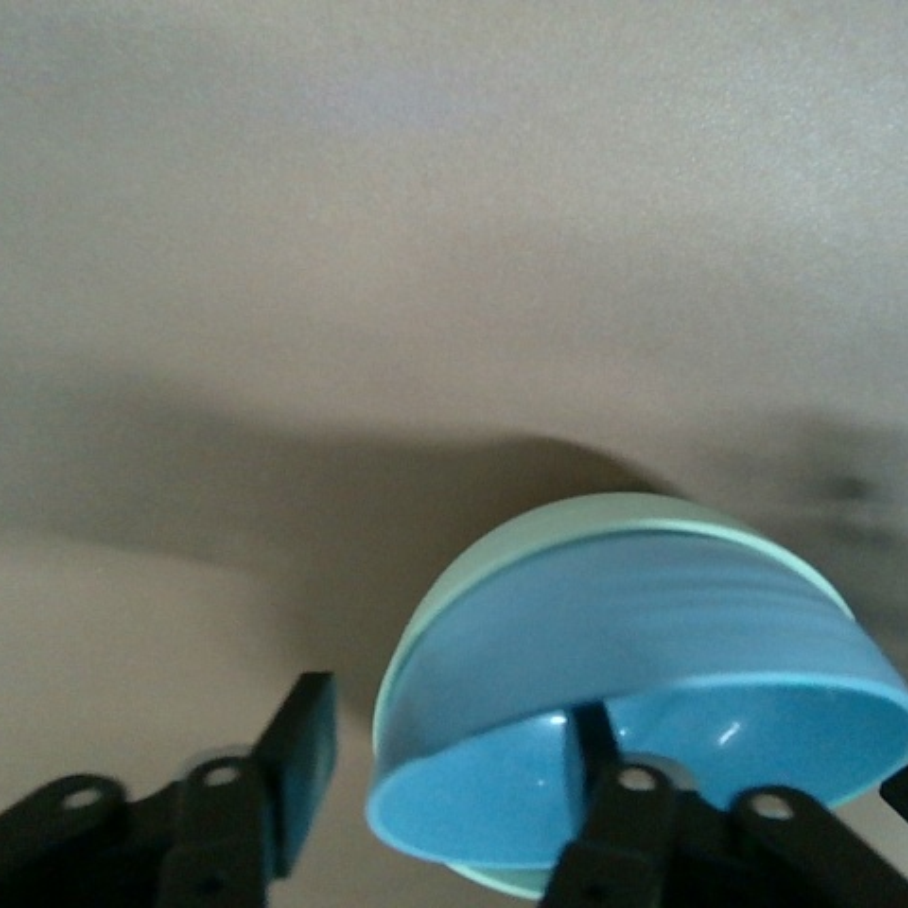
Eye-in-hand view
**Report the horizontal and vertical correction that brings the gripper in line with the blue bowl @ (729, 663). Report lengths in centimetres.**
Right: 5.5 centimetres / up: 2.6 centimetres.

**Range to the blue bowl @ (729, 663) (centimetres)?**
Approx. 13.9 centimetres.

